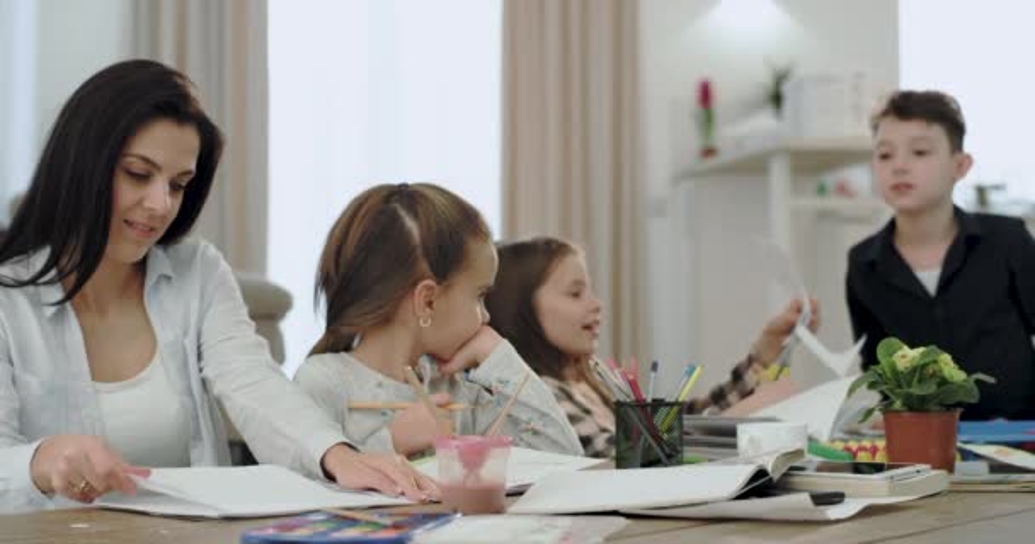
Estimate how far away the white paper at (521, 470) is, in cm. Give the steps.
Edges: (431, 478), (605, 460)
True size ≈ 18.7 cm
Size in the image = √((605 − 431)² + (478 − 460)²) = 175 px
Focal length ≈ 1210 px
Depth = focal length × true size / size in the image = 1210 × 18.7 / 175 = 129.3 cm
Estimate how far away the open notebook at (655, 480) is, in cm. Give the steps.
Edges: (518, 499), (780, 474)
True size ≈ 22.9 cm
Size in the image = √((780 − 518)² + (499 − 474)²) = 263 px
Depth = focal length × true size / size in the image = 1210 × 22.9 / 263 = 105.4 cm
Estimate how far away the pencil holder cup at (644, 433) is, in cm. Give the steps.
Edges: (653, 399), (653, 466)
True size ≈ 7.1 cm
Size in the image = 466 − 399 = 67 px
Depth = focal length × true size / size in the image = 1210 × 7.1 / 67 = 128.2 cm
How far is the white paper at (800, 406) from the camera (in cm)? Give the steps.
Edges: (758, 416), (856, 375)
True size ≈ 14.3 cm
Size in the image = √((856 − 758)² + (416 − 375)²) = 106 px
Depth = focal length × true size / size in the image = 1210 × 14.3 / 106 = 163.2 cm
